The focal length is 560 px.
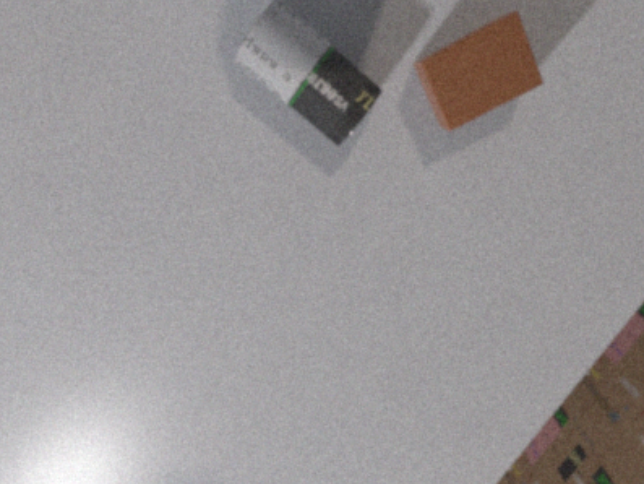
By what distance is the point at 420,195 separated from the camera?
0.299 meters

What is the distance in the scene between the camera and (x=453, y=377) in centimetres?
32.8

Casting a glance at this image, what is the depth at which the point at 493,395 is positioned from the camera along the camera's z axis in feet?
1.085

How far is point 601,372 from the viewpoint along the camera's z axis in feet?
2.441

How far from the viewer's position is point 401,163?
29.4 cm

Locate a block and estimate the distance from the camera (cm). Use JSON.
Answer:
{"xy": [479, 72], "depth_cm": 25.4}

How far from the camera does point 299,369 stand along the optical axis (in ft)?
1.080

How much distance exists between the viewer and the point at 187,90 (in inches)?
11.32

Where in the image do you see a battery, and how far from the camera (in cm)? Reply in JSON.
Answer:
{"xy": [307, 72], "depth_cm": 25.2}

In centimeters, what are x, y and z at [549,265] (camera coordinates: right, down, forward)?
(12.6, 1.4, 30.7)

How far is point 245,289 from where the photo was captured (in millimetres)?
316

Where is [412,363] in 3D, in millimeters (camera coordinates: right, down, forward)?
(54, 72, 326)
